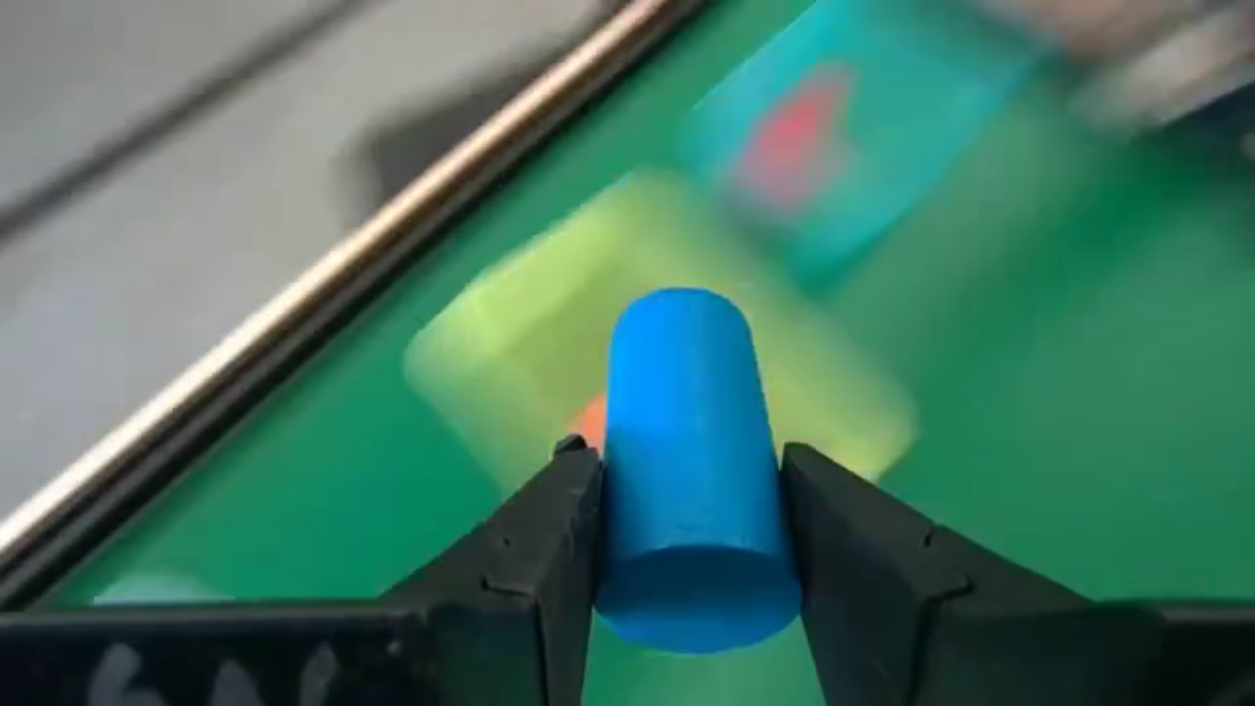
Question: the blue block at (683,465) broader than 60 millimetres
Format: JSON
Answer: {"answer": false}

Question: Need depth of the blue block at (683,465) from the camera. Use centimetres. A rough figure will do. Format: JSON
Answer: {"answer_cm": 9}

